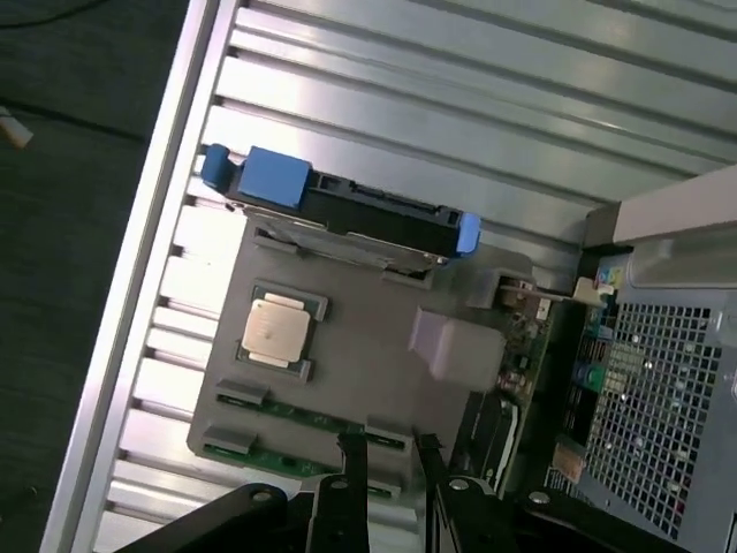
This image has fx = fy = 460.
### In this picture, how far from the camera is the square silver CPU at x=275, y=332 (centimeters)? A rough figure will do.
32

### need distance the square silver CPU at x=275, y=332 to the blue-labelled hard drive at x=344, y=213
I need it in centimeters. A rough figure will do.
16

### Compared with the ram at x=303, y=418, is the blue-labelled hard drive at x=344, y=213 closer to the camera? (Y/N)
Y.

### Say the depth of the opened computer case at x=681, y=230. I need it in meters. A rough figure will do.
0.24

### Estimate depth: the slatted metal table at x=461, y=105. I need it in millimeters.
353

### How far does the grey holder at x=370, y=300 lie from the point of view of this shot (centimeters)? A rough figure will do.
34

